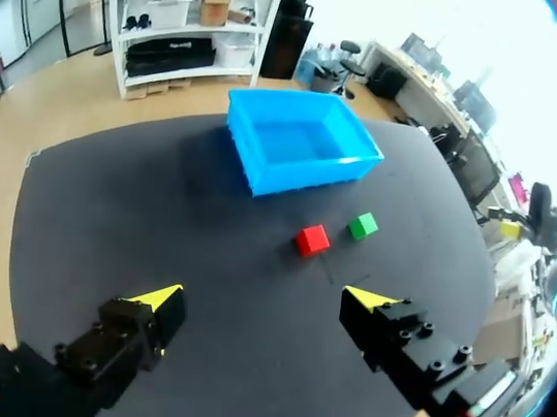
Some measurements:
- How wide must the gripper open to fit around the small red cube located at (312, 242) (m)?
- It's about 0.038 metres across.
